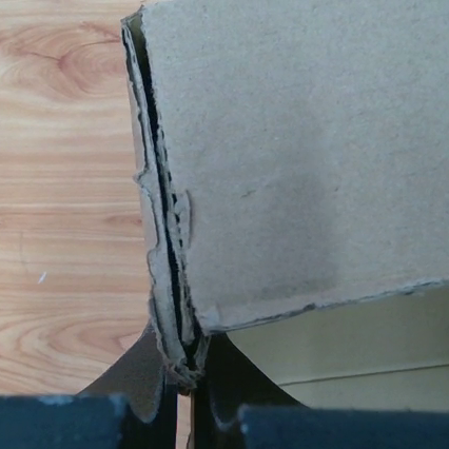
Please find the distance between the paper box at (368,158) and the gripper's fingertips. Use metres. Around 0.092 m.
